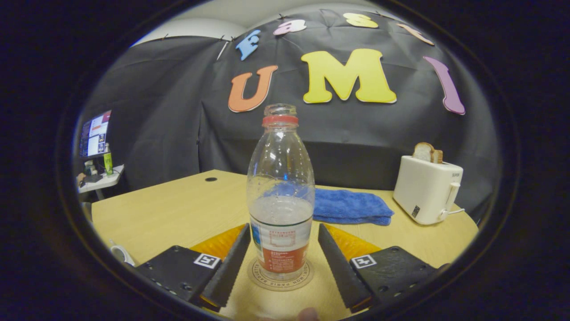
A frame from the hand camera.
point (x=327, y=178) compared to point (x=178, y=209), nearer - point (x=178, y=209)
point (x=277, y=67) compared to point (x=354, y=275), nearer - point (x=354, y=275)
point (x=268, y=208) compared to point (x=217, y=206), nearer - point (x=268, y=208)
